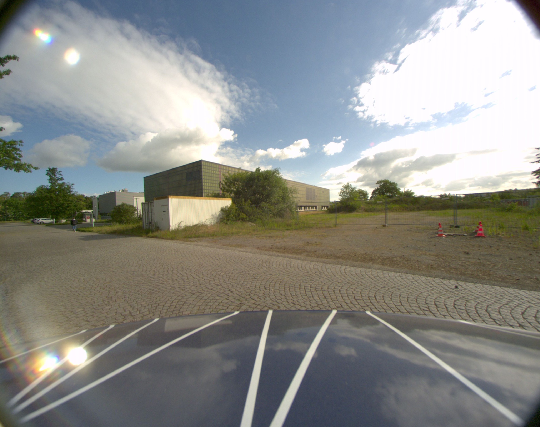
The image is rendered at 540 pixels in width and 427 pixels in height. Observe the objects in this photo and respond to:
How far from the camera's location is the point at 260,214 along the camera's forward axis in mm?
21310

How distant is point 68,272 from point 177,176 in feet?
113

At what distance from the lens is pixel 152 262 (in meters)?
6.47

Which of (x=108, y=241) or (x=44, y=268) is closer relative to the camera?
(x=44, y=268)

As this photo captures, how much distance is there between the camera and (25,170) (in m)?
9.05

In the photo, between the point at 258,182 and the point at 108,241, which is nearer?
the point at 108,241

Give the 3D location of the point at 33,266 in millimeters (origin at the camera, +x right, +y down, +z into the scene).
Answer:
(-8459, 1797, 6741)

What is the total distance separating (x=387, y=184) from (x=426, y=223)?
73.5 meters

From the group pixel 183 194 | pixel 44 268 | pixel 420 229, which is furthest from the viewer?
pixel 183 194

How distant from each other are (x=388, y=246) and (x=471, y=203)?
68.7 meters

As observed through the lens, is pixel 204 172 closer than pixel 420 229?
No

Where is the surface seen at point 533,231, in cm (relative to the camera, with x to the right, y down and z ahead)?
(1363, 85, 987)

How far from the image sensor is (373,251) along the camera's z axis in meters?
7.13

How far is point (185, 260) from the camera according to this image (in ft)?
21.7

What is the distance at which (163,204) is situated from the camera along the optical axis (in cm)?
1417

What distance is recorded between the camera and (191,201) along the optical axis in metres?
15.2

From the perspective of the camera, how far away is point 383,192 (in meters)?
78.9

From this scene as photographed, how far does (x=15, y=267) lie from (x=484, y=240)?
18059 millimetres

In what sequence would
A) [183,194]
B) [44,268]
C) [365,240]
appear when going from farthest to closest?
[183,194] > [365,240] > [44,268]

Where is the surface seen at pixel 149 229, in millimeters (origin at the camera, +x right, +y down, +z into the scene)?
(-9088, 1036, 14221)

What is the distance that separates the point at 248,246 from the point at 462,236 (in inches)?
403

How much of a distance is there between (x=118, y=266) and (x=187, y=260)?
2088 mm

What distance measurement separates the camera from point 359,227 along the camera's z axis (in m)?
14.7
